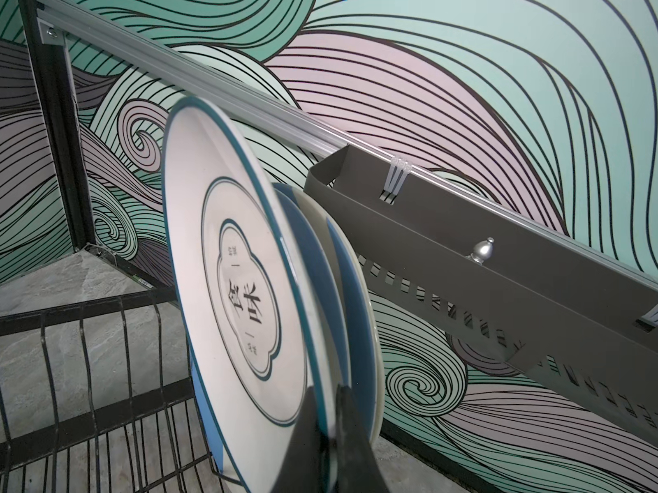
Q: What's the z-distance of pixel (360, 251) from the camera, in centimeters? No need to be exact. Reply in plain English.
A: Pixel (360, 251) sits 21 centimeters from the camera.
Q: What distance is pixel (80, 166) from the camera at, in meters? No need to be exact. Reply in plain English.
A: In this image, the depth of pixel (80, 166) is roughly 0.51 meters.
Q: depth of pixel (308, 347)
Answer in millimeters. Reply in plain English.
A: Pixel (308, 347) has a depth from the camera of 73 millimeters.
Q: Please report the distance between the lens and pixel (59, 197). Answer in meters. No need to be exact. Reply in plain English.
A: From where the picture was taken, pixel (59, 197) is about 0.53 meters away.
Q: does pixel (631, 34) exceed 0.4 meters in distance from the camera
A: no
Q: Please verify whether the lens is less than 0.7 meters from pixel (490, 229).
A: yes
